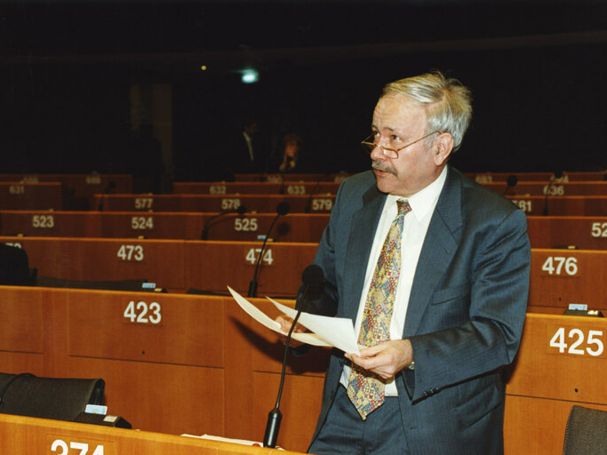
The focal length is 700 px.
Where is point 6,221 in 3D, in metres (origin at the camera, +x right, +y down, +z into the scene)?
(-2.80, -0.05, 6.69)

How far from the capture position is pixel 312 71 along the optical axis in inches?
595

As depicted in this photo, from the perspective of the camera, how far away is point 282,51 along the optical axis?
1271 centimetres

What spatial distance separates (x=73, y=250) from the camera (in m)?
5.25

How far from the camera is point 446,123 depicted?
1.69 meters

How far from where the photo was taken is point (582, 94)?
44.7ft

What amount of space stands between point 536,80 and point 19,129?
962 centimetres

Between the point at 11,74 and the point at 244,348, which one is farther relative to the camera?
the point at 11,74

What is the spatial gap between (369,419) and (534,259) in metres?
2.75

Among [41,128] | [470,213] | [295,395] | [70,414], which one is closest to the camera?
[470,213]

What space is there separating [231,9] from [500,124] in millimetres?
6232

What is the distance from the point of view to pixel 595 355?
2503 mm

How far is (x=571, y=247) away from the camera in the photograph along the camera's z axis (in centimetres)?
452

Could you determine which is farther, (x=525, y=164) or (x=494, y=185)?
(x=525, y=164)

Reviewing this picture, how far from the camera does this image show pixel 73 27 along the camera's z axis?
359 inches

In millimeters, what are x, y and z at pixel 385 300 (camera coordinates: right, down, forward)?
(195, 175, 1667)

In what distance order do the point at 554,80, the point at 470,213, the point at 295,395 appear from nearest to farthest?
1. the point at 470,213
2. the point at 295,395
3. the point at 554,80

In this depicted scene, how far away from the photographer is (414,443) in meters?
1.58

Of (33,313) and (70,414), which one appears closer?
(70,414)

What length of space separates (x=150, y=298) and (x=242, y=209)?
2384mm

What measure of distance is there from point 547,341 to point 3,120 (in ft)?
26.2

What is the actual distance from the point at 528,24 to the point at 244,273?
9.10m

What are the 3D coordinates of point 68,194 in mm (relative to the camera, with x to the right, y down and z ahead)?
(-3402, -484, 10265)
